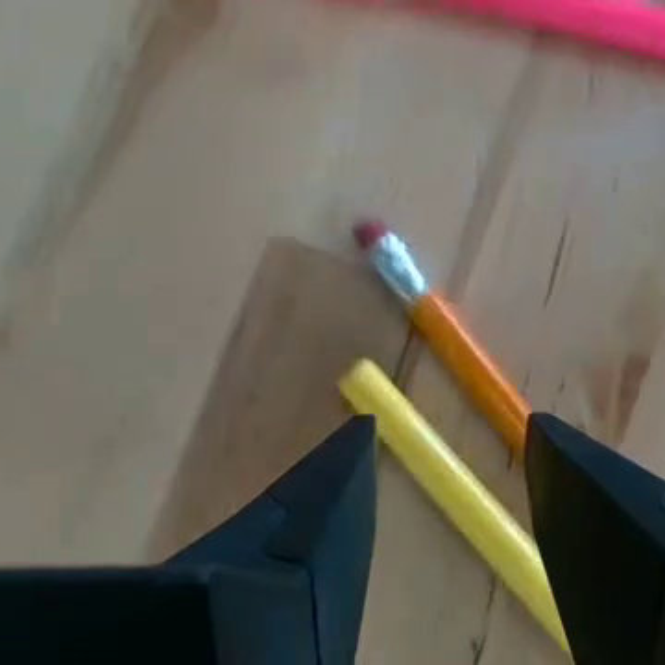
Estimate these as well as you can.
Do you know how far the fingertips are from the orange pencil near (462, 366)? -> 0.8 inches
